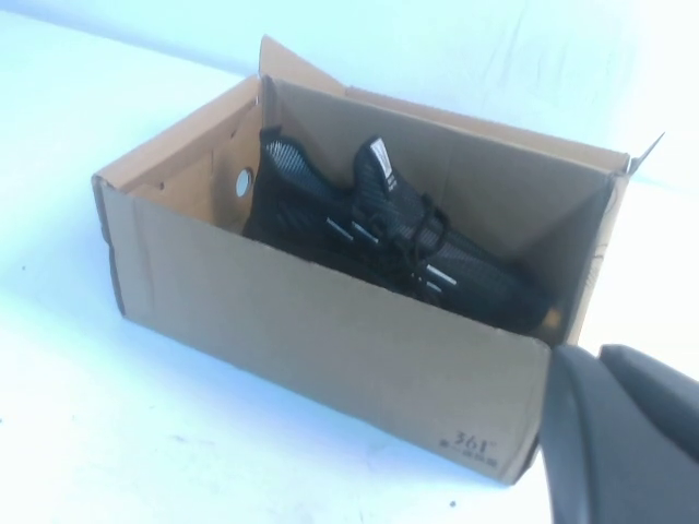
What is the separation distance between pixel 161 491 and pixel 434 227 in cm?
26.7

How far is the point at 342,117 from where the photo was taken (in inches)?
22.37

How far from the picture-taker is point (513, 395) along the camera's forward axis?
14.13 inches

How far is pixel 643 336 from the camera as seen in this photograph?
51.1 cm

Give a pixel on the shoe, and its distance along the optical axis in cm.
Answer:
(382,224), 48.8 cm

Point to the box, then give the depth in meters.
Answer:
(360, 340), 0.389 meters

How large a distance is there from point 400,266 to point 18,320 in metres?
0.30

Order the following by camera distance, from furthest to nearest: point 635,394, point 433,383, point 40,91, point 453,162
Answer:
point 40,91, point 453,162, point 433,383, point 635,394

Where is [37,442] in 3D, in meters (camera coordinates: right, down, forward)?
(-0.193, 0.110, 0.422)

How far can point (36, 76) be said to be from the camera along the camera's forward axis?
846 millimetres

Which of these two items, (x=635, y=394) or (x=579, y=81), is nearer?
(x=635, y=394)

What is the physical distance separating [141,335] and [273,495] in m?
0.17

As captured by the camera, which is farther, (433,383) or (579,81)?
(579,81)

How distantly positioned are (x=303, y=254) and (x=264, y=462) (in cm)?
18.1

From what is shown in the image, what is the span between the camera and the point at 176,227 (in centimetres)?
40.9

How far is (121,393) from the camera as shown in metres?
0.46

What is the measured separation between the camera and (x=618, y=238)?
1.995ft

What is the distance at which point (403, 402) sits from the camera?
40.6cm

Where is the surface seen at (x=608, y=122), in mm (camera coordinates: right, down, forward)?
(271, -149, 670)
